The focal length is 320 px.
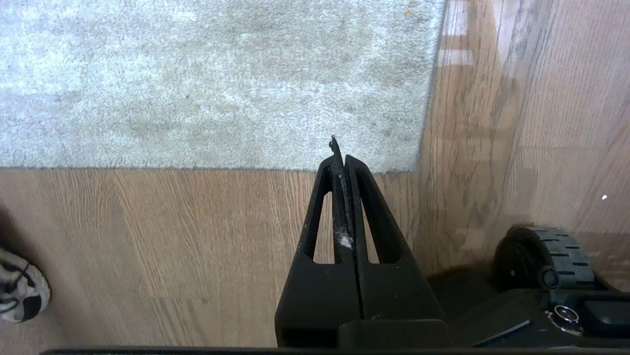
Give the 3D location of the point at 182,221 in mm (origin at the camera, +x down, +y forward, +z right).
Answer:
(66, 558, -233)

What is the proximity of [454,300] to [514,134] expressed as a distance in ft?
0.876

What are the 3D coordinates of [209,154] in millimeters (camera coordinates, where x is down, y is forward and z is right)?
(-46, 488, -162)

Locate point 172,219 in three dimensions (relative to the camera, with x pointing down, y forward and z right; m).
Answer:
(0.061, 0.557, -0.250)

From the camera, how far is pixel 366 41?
41.0cm

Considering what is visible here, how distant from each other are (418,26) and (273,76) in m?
0.197

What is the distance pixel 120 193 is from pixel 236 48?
12.68 inches

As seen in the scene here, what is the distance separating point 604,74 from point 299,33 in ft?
1.364

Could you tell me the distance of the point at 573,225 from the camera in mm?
535

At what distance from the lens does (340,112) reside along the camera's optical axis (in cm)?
44.8

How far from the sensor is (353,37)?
0.409 m

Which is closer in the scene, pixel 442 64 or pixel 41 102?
pixel 442 64

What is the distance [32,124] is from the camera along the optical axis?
489mm

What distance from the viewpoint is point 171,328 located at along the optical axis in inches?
26.97

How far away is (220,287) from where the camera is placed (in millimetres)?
623

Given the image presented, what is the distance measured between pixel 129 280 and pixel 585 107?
83.3cm

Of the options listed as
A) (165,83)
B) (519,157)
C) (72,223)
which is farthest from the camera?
(72,223)

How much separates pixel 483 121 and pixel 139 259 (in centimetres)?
64.3

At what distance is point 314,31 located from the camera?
40.9cm

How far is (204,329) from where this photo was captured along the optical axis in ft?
2.230

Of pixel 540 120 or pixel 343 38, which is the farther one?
pixel 540 120

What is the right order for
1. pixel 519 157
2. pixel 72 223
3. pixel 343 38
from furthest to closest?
1. pixel 72 223
2. pixel 519 157
3. pixel 343 38
